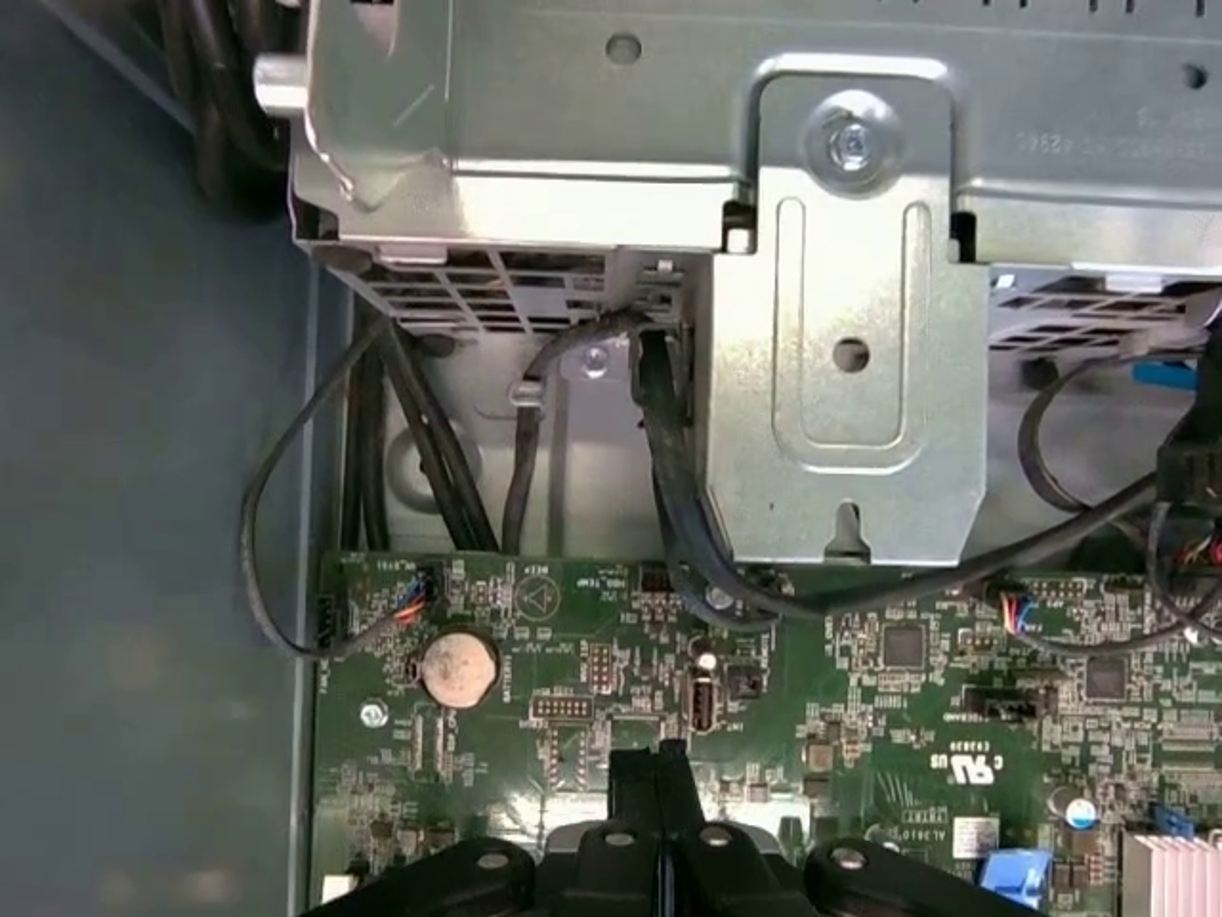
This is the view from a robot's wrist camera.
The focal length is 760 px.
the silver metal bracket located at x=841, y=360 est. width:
47 millimeters
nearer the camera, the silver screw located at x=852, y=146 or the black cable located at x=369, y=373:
the silver screw
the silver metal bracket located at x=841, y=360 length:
80 millimeters
